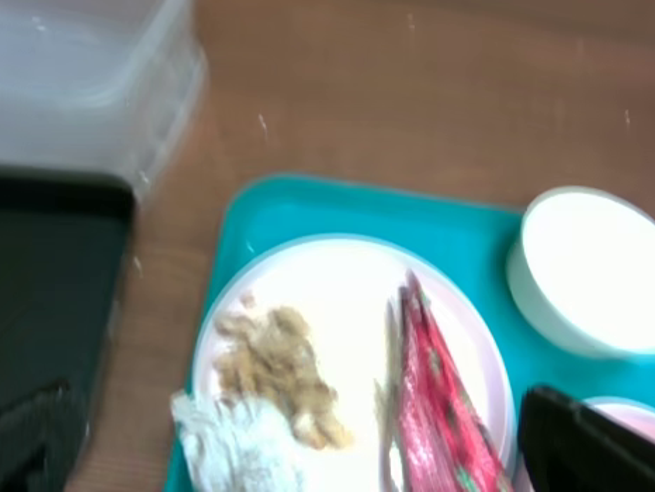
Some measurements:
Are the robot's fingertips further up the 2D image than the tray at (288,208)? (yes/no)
no
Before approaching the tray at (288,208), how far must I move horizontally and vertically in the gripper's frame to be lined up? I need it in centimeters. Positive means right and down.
(-1.1, +5.9)
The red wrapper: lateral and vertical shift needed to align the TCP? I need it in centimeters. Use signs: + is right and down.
(+7.5, +12.8)
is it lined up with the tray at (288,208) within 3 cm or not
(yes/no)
no
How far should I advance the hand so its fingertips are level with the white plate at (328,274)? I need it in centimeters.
20.2
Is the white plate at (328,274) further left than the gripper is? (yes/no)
no
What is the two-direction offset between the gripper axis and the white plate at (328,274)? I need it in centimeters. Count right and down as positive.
(+1.7, +8.8)
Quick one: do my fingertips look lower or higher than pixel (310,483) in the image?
higher
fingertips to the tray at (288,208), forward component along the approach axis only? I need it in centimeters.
25.2
